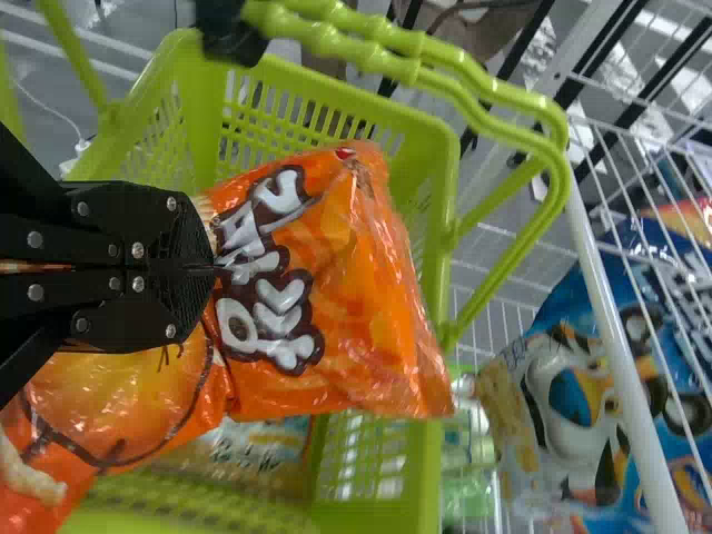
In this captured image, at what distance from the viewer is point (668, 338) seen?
352mm

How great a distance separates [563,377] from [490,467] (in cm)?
35.3

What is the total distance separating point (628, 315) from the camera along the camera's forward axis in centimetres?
38.3

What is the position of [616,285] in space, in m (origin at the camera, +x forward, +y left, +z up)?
(0.396, -0.233, -0.019)

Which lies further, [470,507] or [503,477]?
[470,507]

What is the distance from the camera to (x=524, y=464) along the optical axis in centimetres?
41.7

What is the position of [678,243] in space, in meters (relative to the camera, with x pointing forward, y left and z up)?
(0.378, -0.276, 0.019)

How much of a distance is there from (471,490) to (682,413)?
1.358 ft

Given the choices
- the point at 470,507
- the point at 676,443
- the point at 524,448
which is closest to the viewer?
the point at 676,443

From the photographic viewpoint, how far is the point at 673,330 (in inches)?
13.84

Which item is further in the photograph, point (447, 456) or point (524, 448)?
point (447, 456)

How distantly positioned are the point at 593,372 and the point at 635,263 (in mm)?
105

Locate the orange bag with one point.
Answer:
(368, 299)

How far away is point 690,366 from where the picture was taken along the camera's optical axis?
0.332 metres

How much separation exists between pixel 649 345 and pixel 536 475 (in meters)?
0.155

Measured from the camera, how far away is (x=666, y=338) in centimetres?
35.3

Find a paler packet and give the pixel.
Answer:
(273, 446)

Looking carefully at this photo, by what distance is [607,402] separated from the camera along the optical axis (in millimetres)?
368

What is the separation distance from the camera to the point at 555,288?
47.3 centimetres
